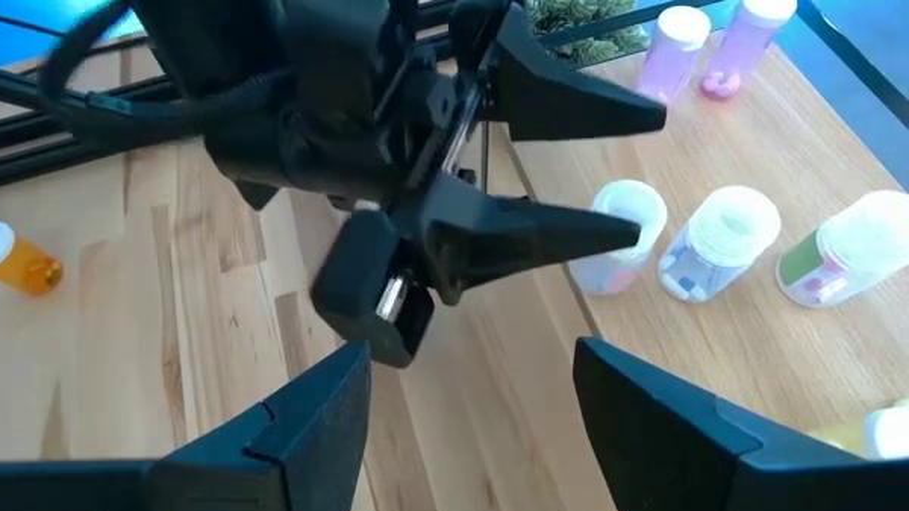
My fingers vs the pink bottle at (718, 88): how far apart, left to right? In inches, please. Use a full sentence.
Answer: Measured sideways from the fingers, the position of the pink bottle at (718, 88) is 6.6 inches to the right.
How far is the pink bottle at (718, 88) in front of your fingers, counting only the direction they point? In inches, please. Use a full sentence.
Answer: The approach depth from the fingertips to the pink bottle at (718, 88) is about 9.2 inches.
In this wrist-cam shot, should you move up or down to point straight at the pink bottle at (718, 88)? Use a full sentence.
Answer: Per the wrist feed, pointing the jaws at the pink bottle at (718, 88) needs a move up.
